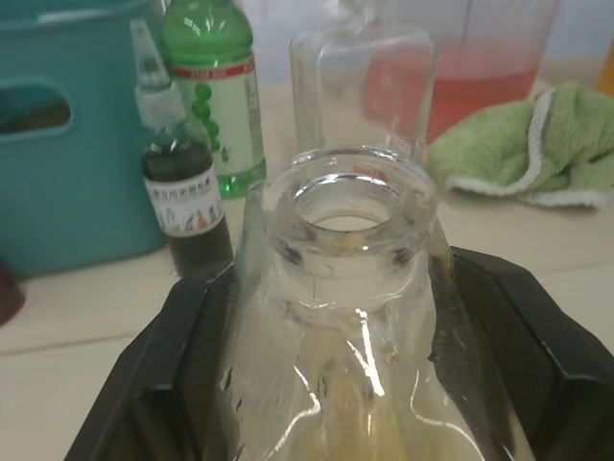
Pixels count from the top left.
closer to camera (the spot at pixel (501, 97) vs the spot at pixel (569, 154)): the spot at pixel (569, 154)
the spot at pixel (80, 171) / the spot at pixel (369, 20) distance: 19.8 centimeters
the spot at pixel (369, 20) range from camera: 24.3 centimeters
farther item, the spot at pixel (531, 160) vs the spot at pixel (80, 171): the spot at pixel (531, 160)
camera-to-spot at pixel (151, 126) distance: 18.4 centimeters
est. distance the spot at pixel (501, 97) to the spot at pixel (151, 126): 29.3 centimeters
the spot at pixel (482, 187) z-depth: 27.1 centimeters
